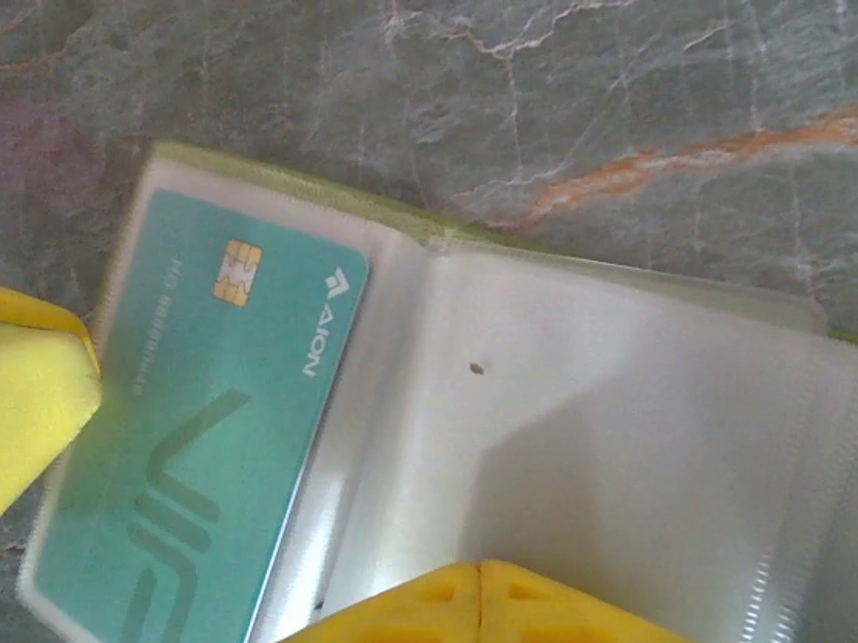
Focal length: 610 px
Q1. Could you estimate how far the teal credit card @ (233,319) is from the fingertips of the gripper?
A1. 65 mm

